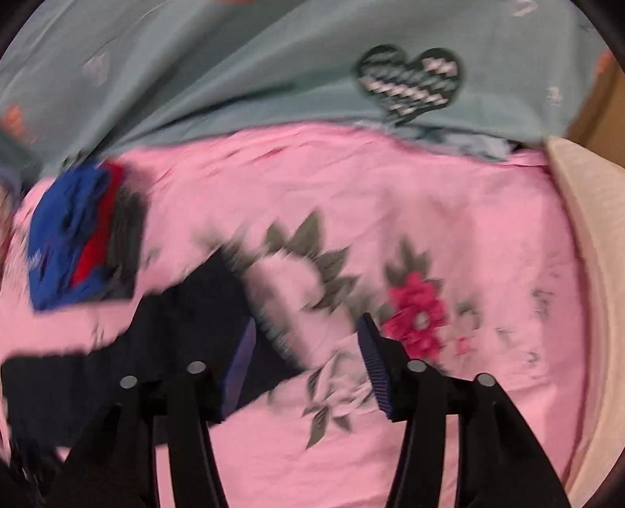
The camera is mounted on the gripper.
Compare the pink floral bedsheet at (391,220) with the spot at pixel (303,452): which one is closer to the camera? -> The spot at pixel (303,452).
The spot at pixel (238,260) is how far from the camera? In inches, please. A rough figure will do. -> 9 in.
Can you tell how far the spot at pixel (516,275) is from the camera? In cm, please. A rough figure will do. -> 22 cm.
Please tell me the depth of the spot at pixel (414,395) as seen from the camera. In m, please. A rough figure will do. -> 0.06 m.
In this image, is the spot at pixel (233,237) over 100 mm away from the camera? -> Yes.
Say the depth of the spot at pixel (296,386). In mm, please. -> 178 mm.
